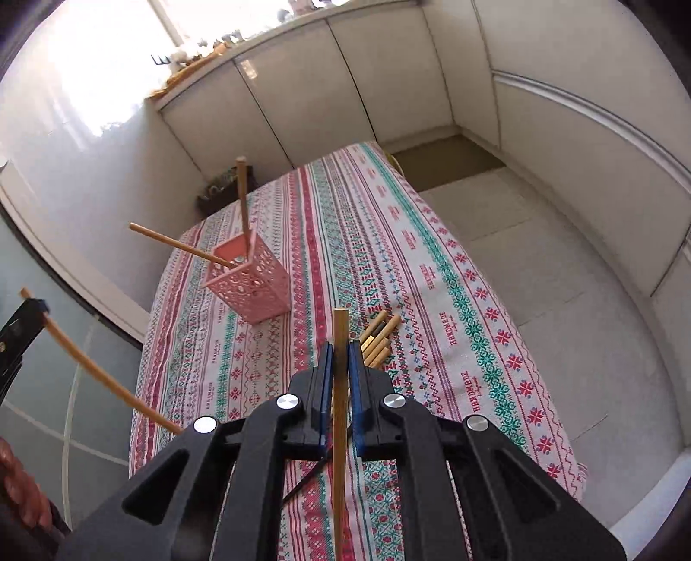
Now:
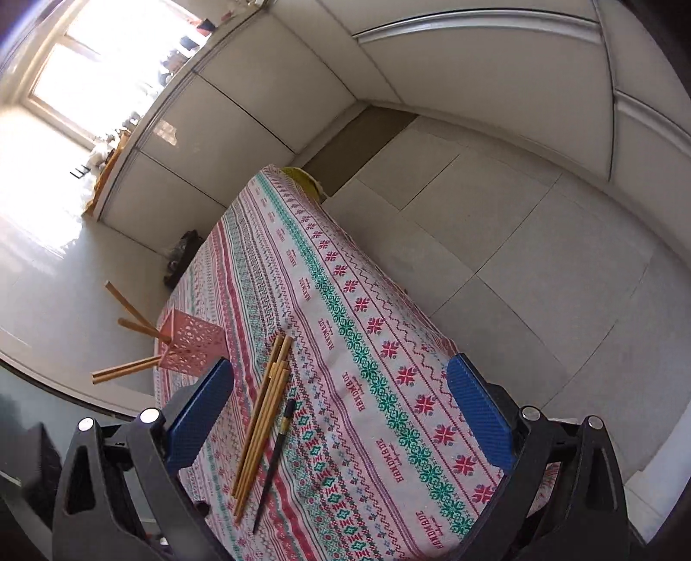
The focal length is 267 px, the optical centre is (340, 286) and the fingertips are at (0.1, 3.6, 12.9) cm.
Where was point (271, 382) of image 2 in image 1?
[363, 356]
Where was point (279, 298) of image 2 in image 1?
[388, 273]
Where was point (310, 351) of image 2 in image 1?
[424, 339]
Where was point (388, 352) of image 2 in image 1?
[513, 364]
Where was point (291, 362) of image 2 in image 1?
[394, 343]
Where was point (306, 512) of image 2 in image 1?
[367, 509]
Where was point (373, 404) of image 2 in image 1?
[490, 407]
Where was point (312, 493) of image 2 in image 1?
[384, 489]
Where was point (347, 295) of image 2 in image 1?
[477, 300]
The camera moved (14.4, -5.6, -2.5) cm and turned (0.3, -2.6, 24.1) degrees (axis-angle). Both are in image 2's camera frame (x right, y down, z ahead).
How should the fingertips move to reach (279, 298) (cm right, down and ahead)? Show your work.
Match in image 1: (388, 273)
Lens distortion: small
With the camera's turn undone = (388, 273) rotated by (-0.3, 2.6, -24.1) degrees = (391, 253)
Shift in x = 391 - 279 = 112 px
Pixels from centre = 391 - 340 = 51 px
Depth = (focal length · move right - pixels from centre · move ahead) / shift = (267 · 14.4 - 51 · (-2.5)) / 112 = (3844.8 - (-127.5)) / 112 = 3972.3 / 112 = 35.5 cm
Right of the camera = (x - centre x) · depth / focal length = (279 - 340) · 35.5 / 267 = -8.1 cm
Down from the camera = (y - centre y) · depth / focal length = (298 - 286) · 35.5 / 267 = 1.6 cm
From the fingertips = (right, down, depth) - fingertips = (-8.1, 1.6, 35.5) - (0.1, 3.6, 12.9) = (-8.2, -2.0, 22.6) cm
Between the fingers? no
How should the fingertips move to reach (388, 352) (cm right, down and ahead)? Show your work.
Match in image 1: (513, 364)
Lens distortion: too large to triangulate
Estimated depth ≈ 21.9 cm
Right of the camera ≈ 4.1 cm
Down from the camera ≈ 5.6 cm
From the fingertips = (right, down, depth) - fingertips = (4.1, 5.6, 21.9) - (0.1, 3.6, 12.9) = (4.0, 2.0, 9.0) cm
Between the fingers? no
